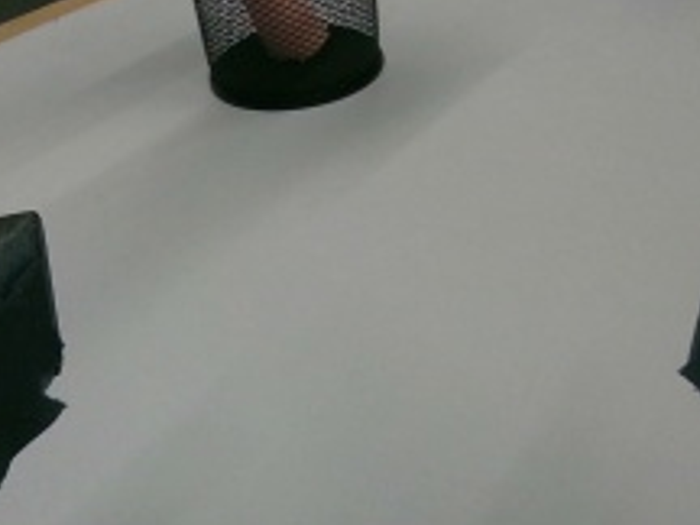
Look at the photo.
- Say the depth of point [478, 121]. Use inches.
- Roughly 11.3 in from the viewpoint.
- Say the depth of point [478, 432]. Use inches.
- Roughly 6.6 in from the viewpoint.
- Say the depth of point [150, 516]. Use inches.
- Roughly 6.2 in from the viewpoint.
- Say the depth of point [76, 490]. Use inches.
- Roughly 6.5 in from the viewpoint.
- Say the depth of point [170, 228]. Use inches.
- Roughly 9.7 in from the viewpoint.
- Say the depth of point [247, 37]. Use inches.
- Roughly 11.8 in from the viewpoint.
